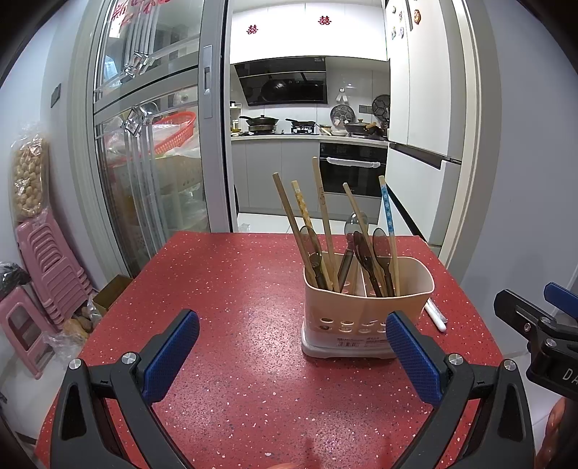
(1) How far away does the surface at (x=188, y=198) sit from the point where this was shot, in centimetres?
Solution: 77.5 cm.
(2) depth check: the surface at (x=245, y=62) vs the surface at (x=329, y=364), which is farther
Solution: The surface at (x=245, y=62).
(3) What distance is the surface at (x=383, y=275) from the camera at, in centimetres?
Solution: 27.9 cm.
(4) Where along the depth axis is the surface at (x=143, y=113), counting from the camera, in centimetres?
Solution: 53.3 cm.
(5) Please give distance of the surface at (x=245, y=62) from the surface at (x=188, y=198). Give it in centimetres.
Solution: 184.6 cm.
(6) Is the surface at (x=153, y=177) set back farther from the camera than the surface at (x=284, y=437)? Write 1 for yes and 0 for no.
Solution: 1
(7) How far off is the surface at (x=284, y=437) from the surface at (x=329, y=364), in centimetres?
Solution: 12.5 cm.
